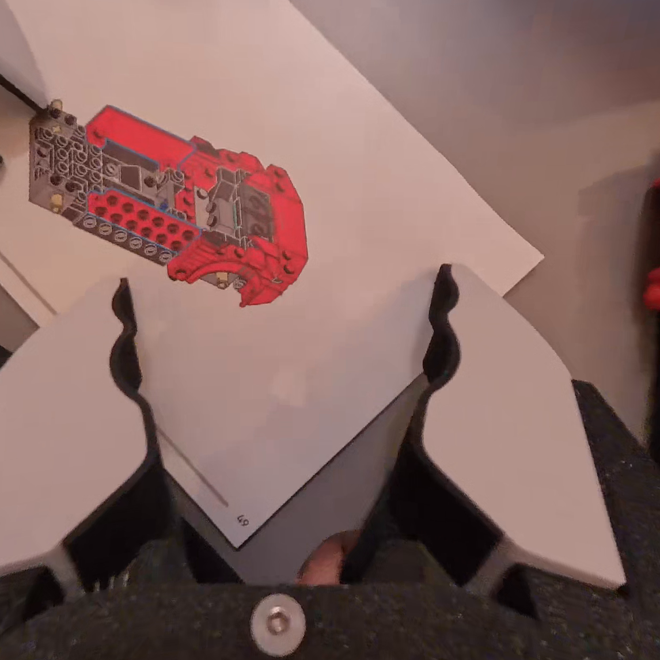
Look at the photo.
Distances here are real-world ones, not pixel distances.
The straight-line distance between point (x=448, y=420) and point (x=201, y=170) is 4.2 in.
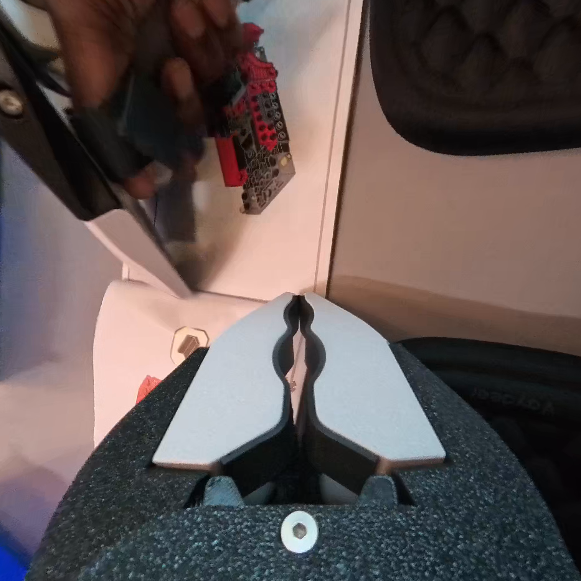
The straight-line distance between the lego model @ (x=257, y=124) and the white table @ (x=271, y=251) is 2.5 in.
